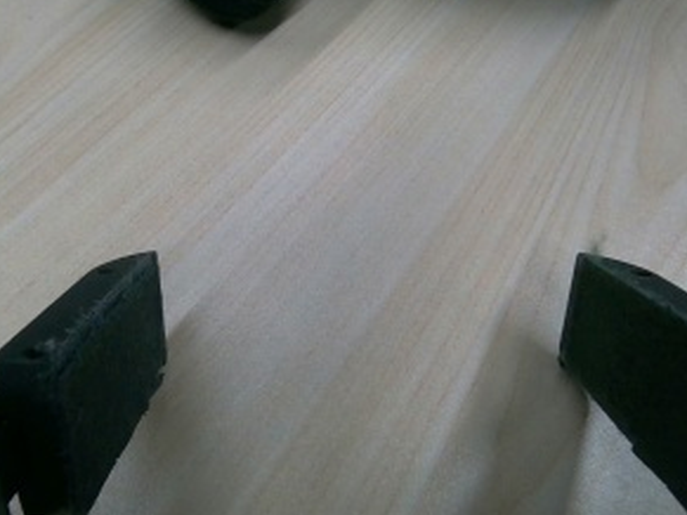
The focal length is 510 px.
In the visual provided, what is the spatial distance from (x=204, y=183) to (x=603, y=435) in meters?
0.10

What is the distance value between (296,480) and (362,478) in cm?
1.2

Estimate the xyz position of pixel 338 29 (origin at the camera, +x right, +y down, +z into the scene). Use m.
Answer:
(-0.001, -0.066, 0.148)

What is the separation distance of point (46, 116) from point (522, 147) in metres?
0.12

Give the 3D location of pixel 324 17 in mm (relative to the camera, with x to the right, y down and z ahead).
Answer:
(-6, -71, 150)

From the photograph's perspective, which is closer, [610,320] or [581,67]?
[610,320]

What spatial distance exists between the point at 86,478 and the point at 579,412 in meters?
0.09

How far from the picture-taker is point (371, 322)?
107 mm

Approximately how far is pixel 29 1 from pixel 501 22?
142 mm

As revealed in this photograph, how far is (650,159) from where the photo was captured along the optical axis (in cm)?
13.0

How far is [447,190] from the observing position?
123mm

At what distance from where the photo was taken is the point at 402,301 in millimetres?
110

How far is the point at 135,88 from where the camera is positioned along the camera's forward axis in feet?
0.44

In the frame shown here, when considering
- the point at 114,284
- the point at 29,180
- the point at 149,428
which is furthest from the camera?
the point at 29,180

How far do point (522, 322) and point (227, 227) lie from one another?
0.221 ft

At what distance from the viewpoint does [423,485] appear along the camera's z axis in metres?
0.09

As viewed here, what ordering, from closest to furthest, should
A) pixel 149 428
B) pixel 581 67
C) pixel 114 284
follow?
pixel 114 284 < pixel 149 428 < pixel 581 67

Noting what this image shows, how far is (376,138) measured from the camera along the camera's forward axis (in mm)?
130

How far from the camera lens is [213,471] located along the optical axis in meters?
0.09

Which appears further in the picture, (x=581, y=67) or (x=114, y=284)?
(x=581, y=67)

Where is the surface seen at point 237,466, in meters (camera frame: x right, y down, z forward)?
(-0.020, 0.038, 0.093)

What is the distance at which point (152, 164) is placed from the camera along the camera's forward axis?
12.3cm

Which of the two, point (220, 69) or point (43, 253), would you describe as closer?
point (43, 253)
